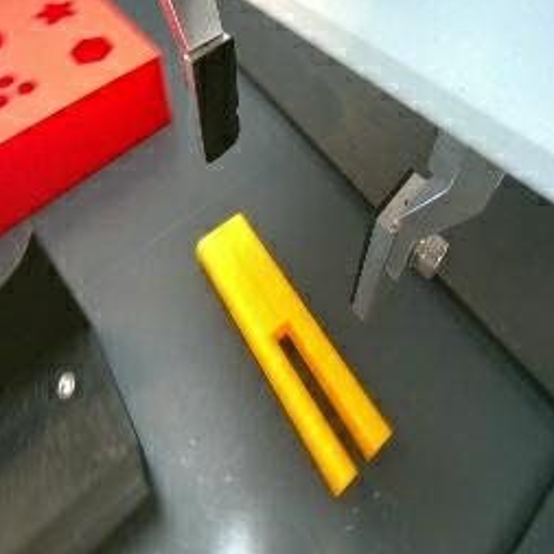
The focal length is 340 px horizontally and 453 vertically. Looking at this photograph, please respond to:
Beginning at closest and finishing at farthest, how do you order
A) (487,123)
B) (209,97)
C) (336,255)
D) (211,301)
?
(487,123) < (209,97) < (211,301) < (336,255)

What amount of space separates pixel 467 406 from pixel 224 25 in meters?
0.357

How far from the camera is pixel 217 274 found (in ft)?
0.753

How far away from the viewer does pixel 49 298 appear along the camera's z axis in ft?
0.616

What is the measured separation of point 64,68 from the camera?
10.62 inches

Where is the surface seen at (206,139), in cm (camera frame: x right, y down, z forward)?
(-3.1, -4.5, 14.8)

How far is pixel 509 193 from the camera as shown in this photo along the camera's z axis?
0.217 m

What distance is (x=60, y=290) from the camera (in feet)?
0.623

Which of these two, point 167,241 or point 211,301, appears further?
point 167,241

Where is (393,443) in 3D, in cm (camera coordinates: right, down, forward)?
(6.7, 7.2, 19.9)

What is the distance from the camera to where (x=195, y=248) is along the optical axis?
10.10 inches

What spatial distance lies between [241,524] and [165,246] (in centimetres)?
15.4

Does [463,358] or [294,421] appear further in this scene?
[463,358]

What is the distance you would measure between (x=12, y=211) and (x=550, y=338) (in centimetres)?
37.5

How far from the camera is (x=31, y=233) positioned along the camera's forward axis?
16.3cm

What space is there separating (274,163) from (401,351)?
15.9cm

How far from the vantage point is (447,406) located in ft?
0.687

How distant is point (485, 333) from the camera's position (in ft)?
0.758

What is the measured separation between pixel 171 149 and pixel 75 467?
20.6cm

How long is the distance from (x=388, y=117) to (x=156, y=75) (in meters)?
0.195

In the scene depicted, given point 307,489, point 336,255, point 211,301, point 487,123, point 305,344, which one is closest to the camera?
point 487,123

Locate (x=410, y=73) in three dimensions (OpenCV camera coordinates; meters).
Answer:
(0.029, -0.033, 0.074)

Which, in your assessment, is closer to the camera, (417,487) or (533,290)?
(417,487)
